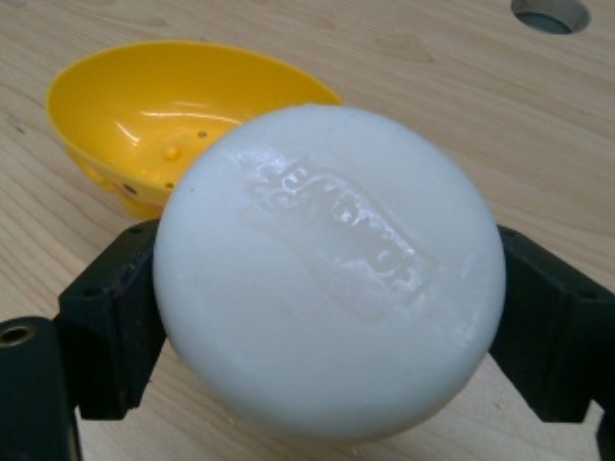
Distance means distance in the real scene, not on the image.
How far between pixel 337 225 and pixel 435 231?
0.02 meters

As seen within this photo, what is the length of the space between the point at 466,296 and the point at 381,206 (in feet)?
0.07

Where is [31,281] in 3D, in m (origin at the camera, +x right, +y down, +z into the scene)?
(-0.124, 0.023, 0.179)

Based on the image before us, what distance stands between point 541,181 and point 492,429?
12.4 centimetres

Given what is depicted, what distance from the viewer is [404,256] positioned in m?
0.07

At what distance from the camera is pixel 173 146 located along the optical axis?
0.602 feet

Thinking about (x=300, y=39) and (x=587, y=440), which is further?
(x=300, y=39)

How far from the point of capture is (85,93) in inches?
6.77

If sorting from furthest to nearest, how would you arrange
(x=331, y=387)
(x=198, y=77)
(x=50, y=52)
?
1. (x=50, y=52)
2. (x=198, y=77)
3. (x=331, y=387)

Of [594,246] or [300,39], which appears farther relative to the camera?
[300,39]

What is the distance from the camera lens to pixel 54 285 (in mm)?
179

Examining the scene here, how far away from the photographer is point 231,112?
0.620 ft

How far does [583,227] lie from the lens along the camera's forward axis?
0.20m

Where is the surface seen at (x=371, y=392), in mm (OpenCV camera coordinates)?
(10, 25, 64)

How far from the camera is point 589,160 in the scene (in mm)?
225

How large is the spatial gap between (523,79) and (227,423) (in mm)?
246

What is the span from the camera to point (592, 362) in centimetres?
6.9

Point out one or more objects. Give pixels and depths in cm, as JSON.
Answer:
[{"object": "bowl", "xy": [164, 106], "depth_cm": 18.7}]
